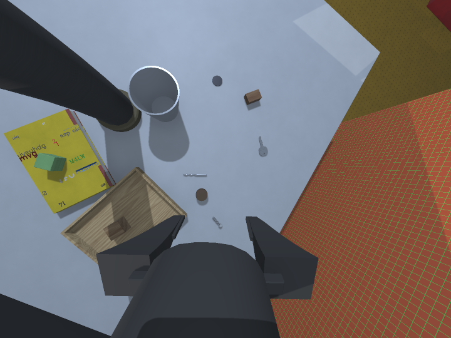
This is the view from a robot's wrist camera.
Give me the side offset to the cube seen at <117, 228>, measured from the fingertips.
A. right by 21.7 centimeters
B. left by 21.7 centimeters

B. left by 21.7 centimeters

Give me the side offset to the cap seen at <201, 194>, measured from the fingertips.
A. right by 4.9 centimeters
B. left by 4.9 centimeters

B. left by 4.9 centimeters

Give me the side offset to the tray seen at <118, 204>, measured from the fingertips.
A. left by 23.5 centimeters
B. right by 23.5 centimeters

A. left by 23.5 centimeters

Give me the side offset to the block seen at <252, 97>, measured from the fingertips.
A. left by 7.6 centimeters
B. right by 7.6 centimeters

B. right by 7.6 centimeters

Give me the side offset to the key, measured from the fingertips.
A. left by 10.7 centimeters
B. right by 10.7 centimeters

B. right by 10.7 centimeters

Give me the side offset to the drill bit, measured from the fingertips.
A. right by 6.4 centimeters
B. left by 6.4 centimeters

B. left by 6.4 centimeters

